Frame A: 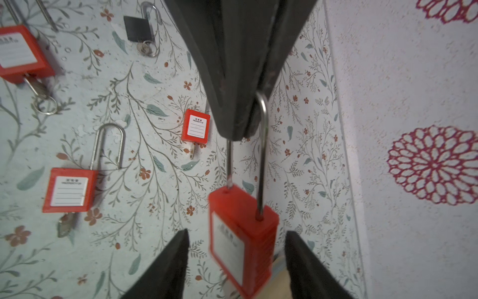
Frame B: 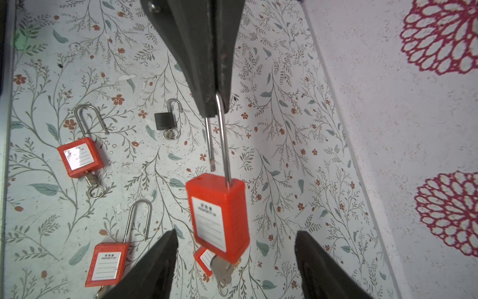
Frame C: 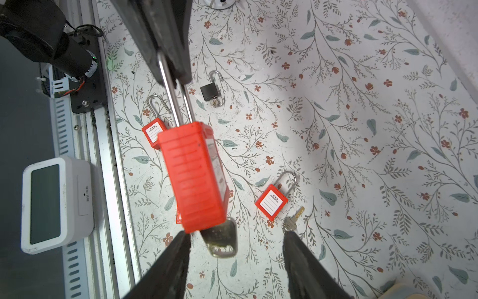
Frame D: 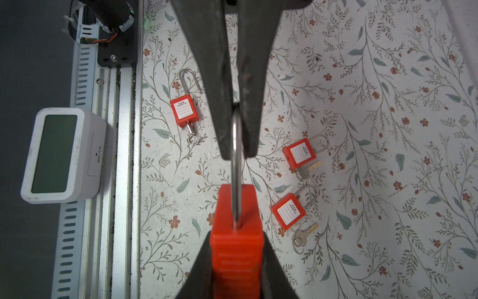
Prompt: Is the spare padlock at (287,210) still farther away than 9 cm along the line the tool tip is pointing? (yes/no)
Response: yes

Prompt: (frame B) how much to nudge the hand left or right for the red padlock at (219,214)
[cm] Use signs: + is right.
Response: -0.9

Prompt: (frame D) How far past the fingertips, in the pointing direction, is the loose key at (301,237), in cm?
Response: 12.7

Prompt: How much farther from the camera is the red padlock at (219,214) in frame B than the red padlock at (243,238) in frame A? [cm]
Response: 2.1

